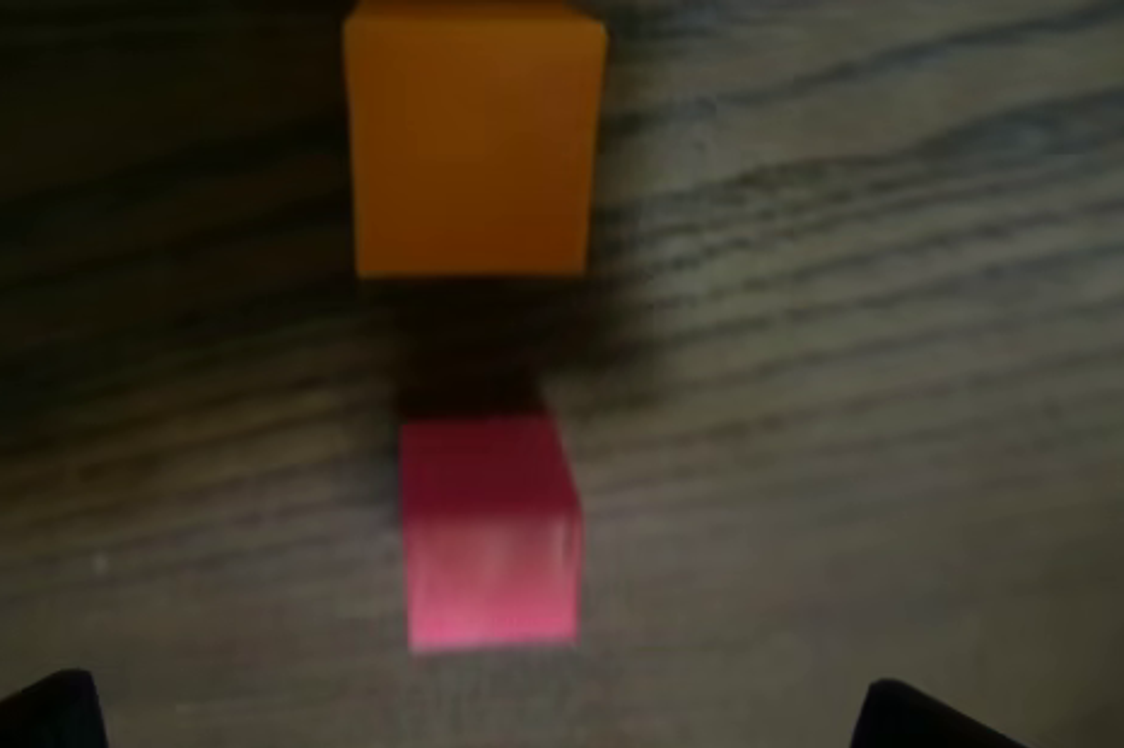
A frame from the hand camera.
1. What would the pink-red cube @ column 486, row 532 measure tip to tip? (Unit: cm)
The object referred to as the pink-red cube @ column 486, row 532 is roughly 3.6 centimeters long.
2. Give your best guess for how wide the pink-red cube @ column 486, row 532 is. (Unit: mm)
Measured across, the pink-red cube @ column 486, row 532 comes to 25 millimeters.
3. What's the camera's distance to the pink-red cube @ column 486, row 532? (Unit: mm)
The pink-red cube @ column 486, row 532 appears at a camera distance of 110 millimeters.
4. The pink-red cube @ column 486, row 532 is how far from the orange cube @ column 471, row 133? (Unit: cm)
Measured in 3D, the distance from the orange cube @ column 471, row 133 to the pink-red cube @ column 486, row 532 is 5.4 centimeters.
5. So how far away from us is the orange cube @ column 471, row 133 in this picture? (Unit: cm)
The camera sees the orange cube @ column 471, row 133 at a depth of 8.0 centimeters.
